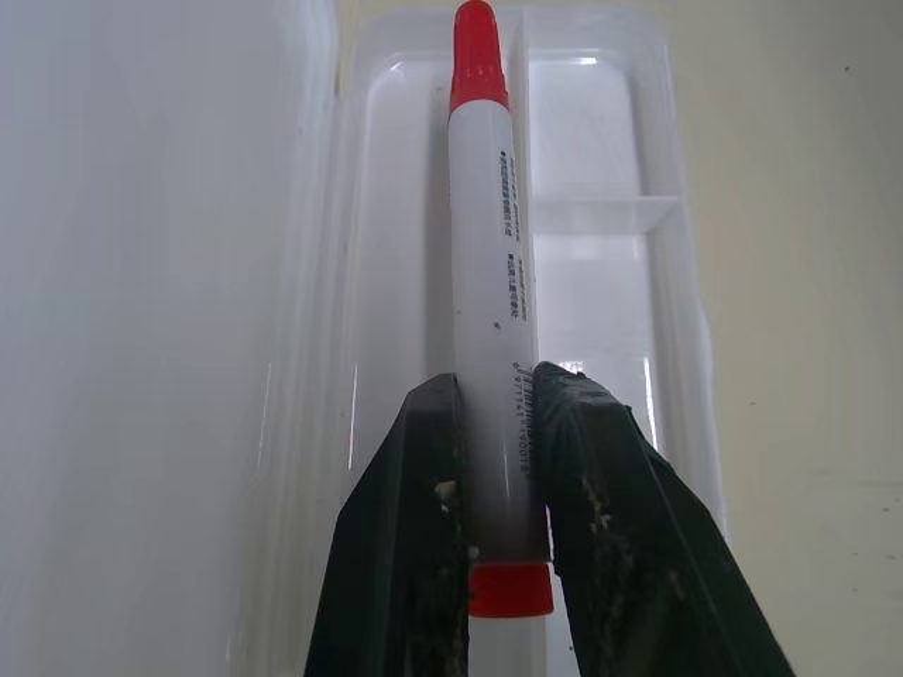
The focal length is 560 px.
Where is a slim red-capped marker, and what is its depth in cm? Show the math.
Location: (490, 264)
Edge pixels: (455, 311), (529, 306)
Size in the image = √((529 - 455)² + (311 - 306)²) = 74 px
Physical size ≈ 1.4 cm
Depth = focal length · physical size / size in the image = 560 · 1.4 / 74 = 10.6 cm
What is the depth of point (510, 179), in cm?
11.3
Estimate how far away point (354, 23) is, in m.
0.173
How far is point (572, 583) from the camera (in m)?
0.076
